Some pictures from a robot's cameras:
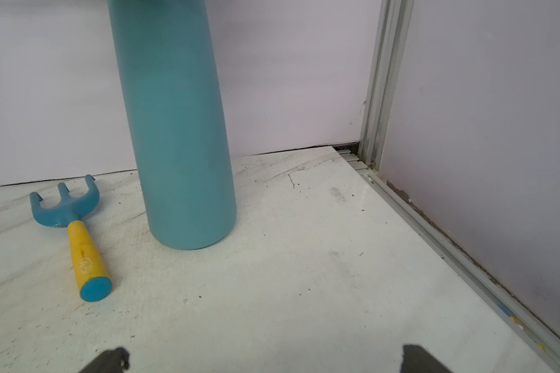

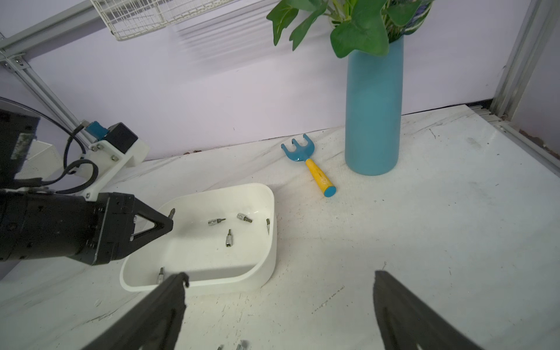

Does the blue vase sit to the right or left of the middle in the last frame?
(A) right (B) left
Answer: A
